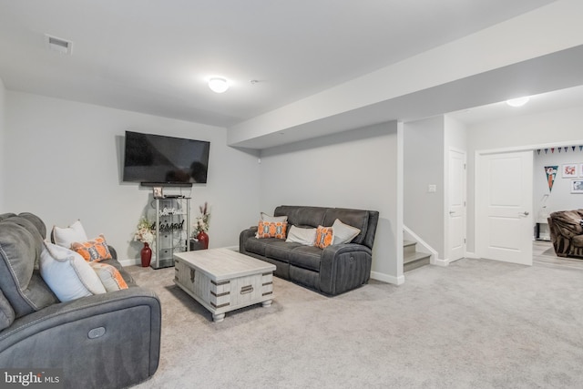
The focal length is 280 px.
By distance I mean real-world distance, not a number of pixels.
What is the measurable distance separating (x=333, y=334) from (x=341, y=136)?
3.04 m

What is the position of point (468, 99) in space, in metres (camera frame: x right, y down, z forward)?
(1.82, -0.98, 2.92)

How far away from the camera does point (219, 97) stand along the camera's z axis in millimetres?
3965

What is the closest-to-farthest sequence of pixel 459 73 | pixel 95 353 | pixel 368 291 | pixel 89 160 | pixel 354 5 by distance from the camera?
pixel 95 353 → pixel 354 5 → pixel 459 73 → pixel 368 291 → pixel 89 160

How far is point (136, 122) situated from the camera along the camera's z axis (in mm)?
4715

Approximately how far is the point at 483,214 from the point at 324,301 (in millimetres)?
4070

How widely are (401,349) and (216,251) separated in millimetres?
2386

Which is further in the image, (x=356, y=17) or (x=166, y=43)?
(x=166, y=43)

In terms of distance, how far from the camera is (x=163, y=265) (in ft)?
15.0

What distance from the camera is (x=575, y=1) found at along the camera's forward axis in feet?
6.19

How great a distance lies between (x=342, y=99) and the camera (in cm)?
341

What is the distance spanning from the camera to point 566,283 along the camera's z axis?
3861 millimetres

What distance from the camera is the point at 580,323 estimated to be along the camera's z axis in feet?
8.68

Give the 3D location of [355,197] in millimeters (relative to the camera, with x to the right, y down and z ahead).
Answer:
(976, 42, 4312)

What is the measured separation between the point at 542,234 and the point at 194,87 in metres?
9.28

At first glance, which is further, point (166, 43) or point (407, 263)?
point (407, 263)

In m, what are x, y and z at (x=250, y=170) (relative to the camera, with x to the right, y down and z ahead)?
(-0.88, -0.52, 6.18)

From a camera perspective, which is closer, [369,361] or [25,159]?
[369,361]

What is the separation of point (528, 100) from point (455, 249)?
2.64 m

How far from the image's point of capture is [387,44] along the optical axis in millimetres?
2521

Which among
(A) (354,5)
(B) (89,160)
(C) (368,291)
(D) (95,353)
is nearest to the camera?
(D) (95,353)

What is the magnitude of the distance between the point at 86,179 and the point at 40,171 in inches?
21.1

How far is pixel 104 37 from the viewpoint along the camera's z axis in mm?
2459
